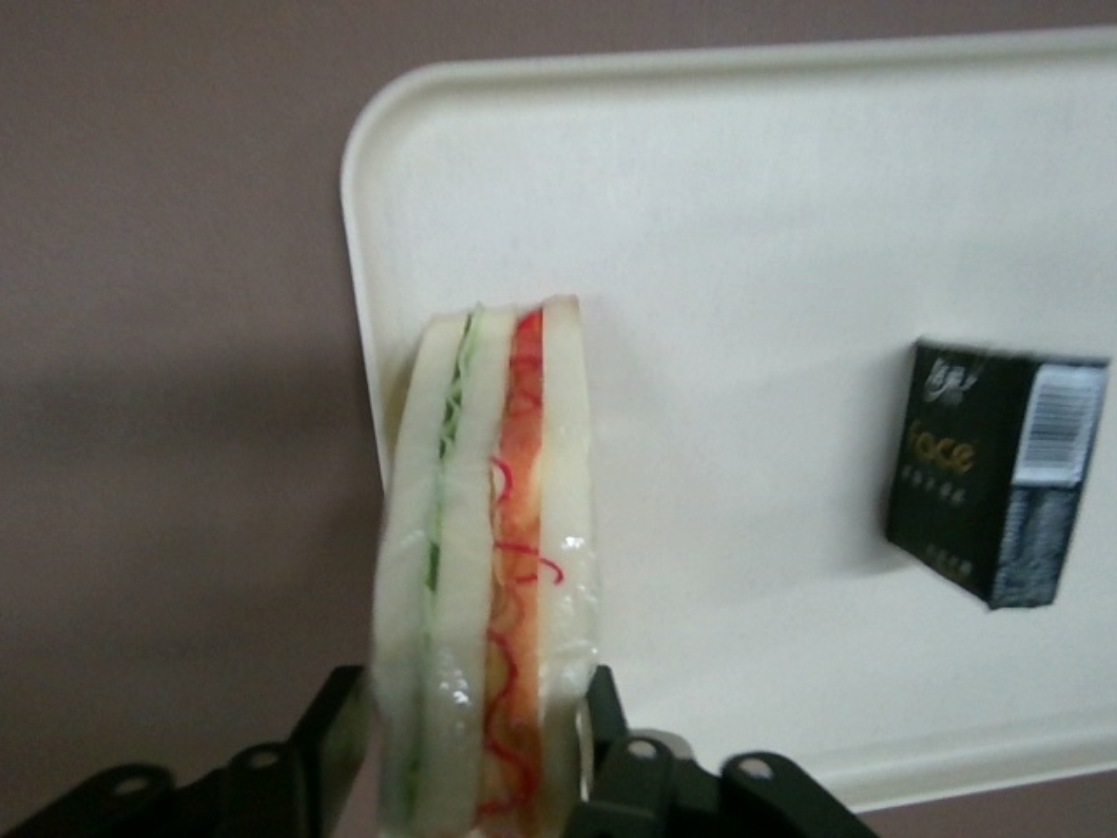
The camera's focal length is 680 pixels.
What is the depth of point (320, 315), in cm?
20.9
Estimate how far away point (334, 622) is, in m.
0.229
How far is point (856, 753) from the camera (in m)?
0.261
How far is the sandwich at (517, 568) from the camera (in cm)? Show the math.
True span ≈ 4.6 cm
Edges: (377, 568), (596, 568)
Apparent span = 596 - 377 = 219 px
Distance from the camera = focal length * true span / apparent span = 680 * 4.6 / 219 = 14.3 cm
